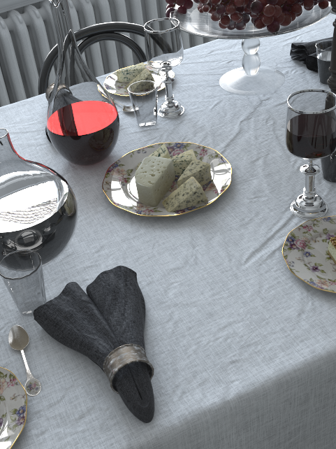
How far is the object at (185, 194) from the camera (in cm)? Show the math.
Opposite edges: (164, 206), (202, 188)
Real span ≈ 7.7 cm
Span in pixels = √((202 - 164)² + (206 - 188)²) = 42 px
Focal length ≈ 620 px
Distance from the camera = focal length · real span / span in pixels = 620 · 7.7 / 42 = 113.7 cm
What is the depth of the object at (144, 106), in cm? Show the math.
Opposite edges: (140, 80), (153, 125)
Real span ≈ 10.6 cm
Span in pixels = √((153 - 140)² + (125 - 80)²) = 47 px
Distance from the camera = focal length · real span / span in pixels = 620 · 10.6 / 47 = 139.8 cm
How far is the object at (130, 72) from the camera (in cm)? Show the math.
Opposite edges: (116, 76), (144, 67)
Real span ≈ 7.6 cm
Span in pixels = √((144 - 116)² + (76 - 67)²) = 29 px
Distance from the camera = focal length · real span / span in pixels = 620 · 7.6 / 29 = 162.5 cm
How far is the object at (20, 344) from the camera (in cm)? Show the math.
Opposite edges: (14, 325), (33, 396)
Real span ≈ 10.6 cm
Span in pixels = √((33 - 14)² + (396 - 325)²) = 73 px
Distance from the camera = focal length · real span / span in pixels = 620 · 10.6 / 73 = 90.0 cm
